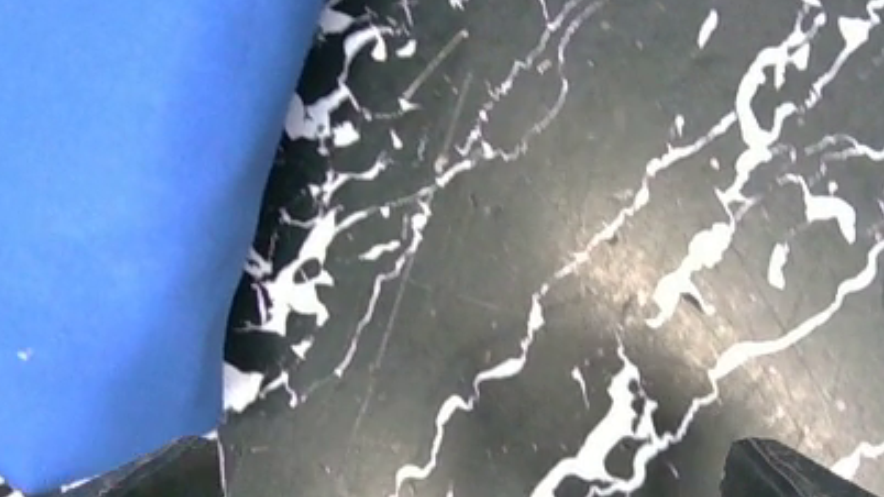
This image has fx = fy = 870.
[request] how far is the blue fabric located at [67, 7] in front of gripper along the direction its pointing
[reply] 100 mm
[request] For alignment with the blue fabric, would you move the gripper left or right?
[reply] Left
